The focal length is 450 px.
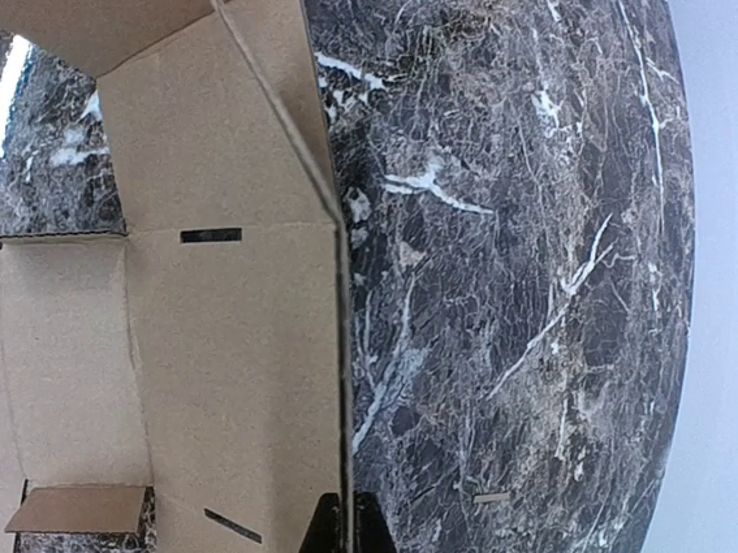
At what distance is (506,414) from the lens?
0.835ft

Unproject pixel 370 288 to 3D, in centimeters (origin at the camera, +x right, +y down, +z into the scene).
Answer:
(0.1, 0.6, 21.4)

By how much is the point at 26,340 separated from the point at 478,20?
300mm

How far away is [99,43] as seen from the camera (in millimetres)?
120

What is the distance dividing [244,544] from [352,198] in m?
0.157

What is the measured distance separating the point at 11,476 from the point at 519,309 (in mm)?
282

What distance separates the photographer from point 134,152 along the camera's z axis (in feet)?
0.476

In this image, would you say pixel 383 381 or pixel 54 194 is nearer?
pixel 54 194

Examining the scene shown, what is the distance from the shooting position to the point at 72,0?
0.312 feet

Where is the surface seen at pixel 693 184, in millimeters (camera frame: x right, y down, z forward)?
(338, -97, 374)

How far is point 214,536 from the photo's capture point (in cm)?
14.4

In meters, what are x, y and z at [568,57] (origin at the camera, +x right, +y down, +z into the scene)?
(0.150, -0.163, 0.284)

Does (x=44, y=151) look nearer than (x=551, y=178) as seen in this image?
Yes

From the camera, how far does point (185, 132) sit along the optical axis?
0.414 feet

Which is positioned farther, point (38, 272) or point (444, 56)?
point (444, 56)

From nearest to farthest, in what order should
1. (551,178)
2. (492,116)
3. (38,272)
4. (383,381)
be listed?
(38,272) → (383,381) → (492,116) → (551,178)

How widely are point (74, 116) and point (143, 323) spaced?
9.6 cm

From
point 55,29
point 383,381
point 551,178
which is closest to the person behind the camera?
point 55,29

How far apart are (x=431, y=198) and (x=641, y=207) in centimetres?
21.5

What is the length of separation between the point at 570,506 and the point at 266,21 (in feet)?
1.179

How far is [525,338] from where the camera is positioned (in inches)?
10.22

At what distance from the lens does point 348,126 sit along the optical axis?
209mm

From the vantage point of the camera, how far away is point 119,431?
6.22 inches
